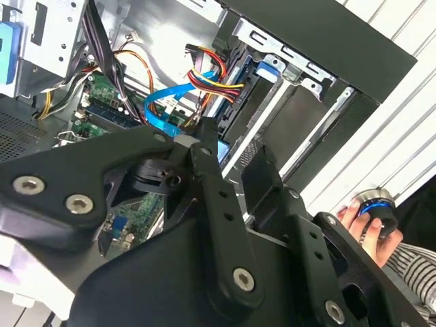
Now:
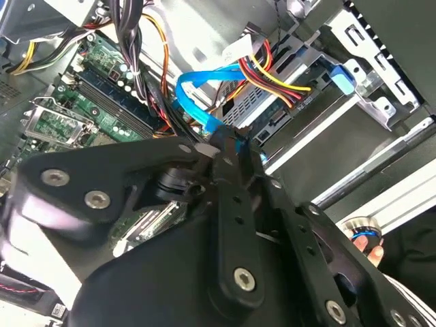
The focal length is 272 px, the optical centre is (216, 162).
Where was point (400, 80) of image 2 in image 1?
[309, 63]
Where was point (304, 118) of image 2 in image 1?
[250, 109]
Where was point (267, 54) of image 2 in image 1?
[220, 65]
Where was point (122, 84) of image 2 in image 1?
[122, 110]
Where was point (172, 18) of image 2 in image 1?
[151, 47]
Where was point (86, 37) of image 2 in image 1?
[87, 78]
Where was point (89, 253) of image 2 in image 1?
on the gripper
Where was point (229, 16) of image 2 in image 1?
[197, 35]
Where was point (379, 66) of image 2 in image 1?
[287, 56]
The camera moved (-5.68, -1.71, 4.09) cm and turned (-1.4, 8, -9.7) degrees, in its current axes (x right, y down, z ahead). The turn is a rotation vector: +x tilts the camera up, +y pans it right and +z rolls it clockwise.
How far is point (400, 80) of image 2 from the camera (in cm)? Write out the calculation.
In image 1: (309, 63)
Lens distortion: small
Without the rotation = (309, 63) rotated by (1.4, -8, 9.7) degrees = (284, 73)
Shift in x = 284 - 400 = -116 px
Pixels from centre = 284 - 216 = 68 px
Depth = (focal length · move right - pixels from centre · move ahead) / shift = (272 · (-5.68) - 68 · 4.09) / (-116) = (-1544.96 - 278.12) / (-116) = -1823.08 / (-116) = 15.7 cm
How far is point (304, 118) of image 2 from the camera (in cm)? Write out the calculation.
In image 1: (250, 109)
Lens distortion: small
Without the rotation = (250, 109) rotated by (1.4, -8, 9.7) degrees = (221, 106)
Shift in x = 221 - 304 = -83 px
Pixels from centre = 221 - 216 = 5 px
Depth = (focal length · move right - pixels from centre · move ahead) / shift = (272 · (-5.68) - 5 · 4.09) / (-83) = (-1544.96 - 20.45) / (-83) = -1565.41 / (-83) = 18.9 cm
